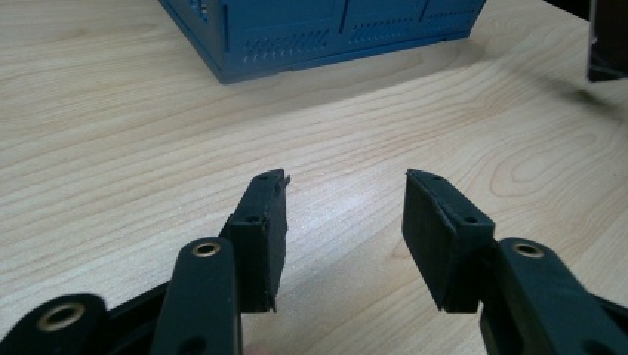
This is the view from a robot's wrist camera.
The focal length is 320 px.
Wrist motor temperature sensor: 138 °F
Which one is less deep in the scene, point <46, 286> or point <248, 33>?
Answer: point <46, 286>
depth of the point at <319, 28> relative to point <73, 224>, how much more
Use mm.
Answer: 81
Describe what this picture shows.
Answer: A black two-fingered gripper is held open above a light wood-grain surface, with the lower part of a blue plastic container behind it and a dark object at the right edge.
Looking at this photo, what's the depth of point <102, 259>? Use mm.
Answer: 114
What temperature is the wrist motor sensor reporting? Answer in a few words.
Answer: 138 °F
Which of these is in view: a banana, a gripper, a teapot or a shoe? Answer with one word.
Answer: Gripper
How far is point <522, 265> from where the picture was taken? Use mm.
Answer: 61
